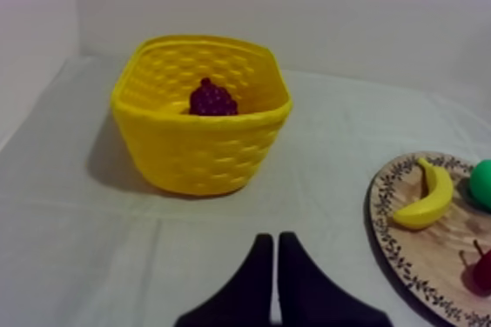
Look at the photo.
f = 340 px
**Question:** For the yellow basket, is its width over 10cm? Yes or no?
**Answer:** Yes

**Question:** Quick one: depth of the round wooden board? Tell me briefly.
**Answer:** The camera is 36cm from the round wooden board.

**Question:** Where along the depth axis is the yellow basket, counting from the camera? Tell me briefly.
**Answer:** I'd estimate 32cm.

